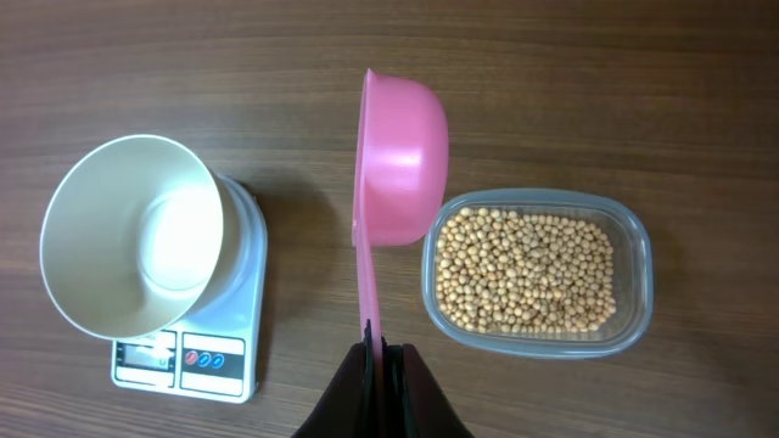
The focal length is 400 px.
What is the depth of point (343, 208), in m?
0.40
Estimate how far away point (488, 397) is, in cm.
34.4
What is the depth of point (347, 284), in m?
0.38
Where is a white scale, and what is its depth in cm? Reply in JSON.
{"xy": [192, 360], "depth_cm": 37.7}
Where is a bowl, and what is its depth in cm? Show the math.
Location: (577, 206)
Edge pixels: (422, 273), (651, 273)
Apparent size = 651 - 422 = 229 px
Physical size ≈ 15.9 cm
Distance from the camera = focal length * physical size / apparent size = 400 * 15.9 / 229 = 27.8 cm
